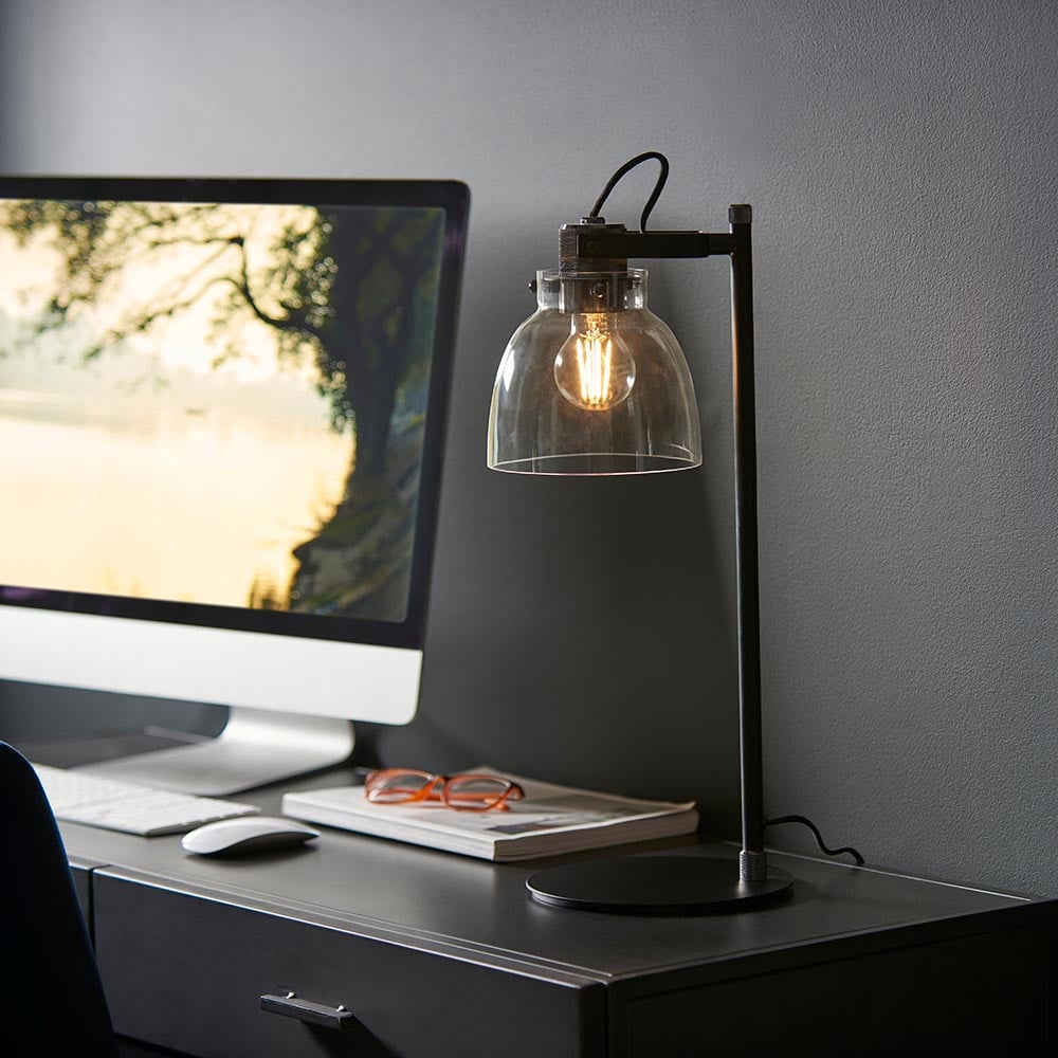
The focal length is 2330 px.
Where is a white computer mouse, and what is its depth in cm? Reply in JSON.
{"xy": [247, 836], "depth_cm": 174.3}
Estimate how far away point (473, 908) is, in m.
1.624
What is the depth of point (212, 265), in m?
2.057
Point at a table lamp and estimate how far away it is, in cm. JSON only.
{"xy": [642, 426], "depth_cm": 163.1}
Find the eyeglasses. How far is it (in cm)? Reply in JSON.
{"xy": [440, 789], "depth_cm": 188.3}
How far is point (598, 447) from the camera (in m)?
1.630
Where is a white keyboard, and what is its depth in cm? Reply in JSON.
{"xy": [130, 804], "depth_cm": 190.2}
